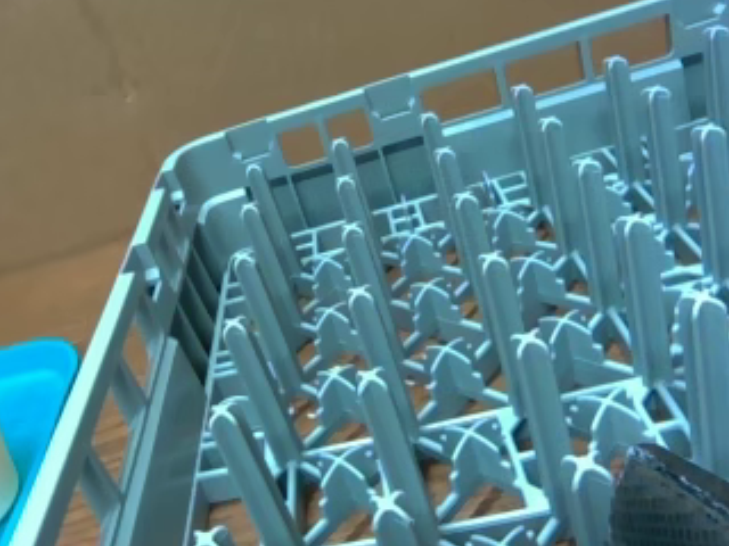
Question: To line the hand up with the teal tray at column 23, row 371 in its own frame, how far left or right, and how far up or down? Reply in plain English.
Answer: It's 161 mm to the left and 236 mm down.

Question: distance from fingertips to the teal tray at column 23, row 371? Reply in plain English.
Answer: Something like 442 mm.

